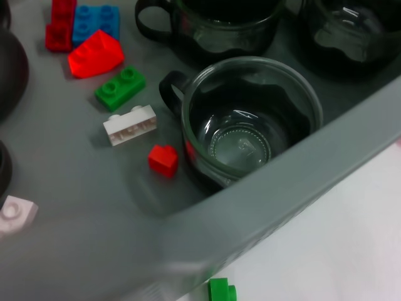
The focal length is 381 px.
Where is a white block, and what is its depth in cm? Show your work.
Position in the image: (130, 124)
Edges: (107, 133), (155, 113)
Apparent size = sqrt((155 - 107)**2 + (133 - 113)**2) = 52 px
Actual size ~ 3.2 cm
Distance = focal length * actual size / apparent size = 381 * 3.2 / 52 = 23.4 cm
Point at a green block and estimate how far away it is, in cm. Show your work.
Position in the image: (120, 87)
Edges: (102, 102), (140, 73)
Apparent size = sqrt((140 - 102)**2 + (102 - 73)**2) = 48 px
Actual size ~ 3.2 cm
Distance = focal length * actual size / apparent size = 381 * 3.2 / 48 = 25.4 cm
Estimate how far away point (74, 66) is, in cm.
25.8
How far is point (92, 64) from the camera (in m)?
0.259
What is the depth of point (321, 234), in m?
0.231
